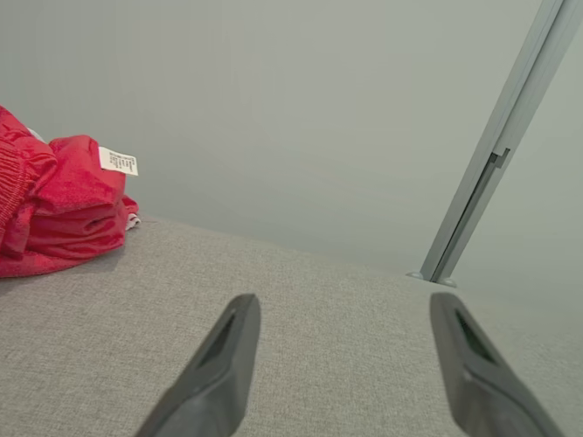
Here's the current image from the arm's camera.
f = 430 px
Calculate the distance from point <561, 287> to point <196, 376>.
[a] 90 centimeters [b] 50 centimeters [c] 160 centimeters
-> a
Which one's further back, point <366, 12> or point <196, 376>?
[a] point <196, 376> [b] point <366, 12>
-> b
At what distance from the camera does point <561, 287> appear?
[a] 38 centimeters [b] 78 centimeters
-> b
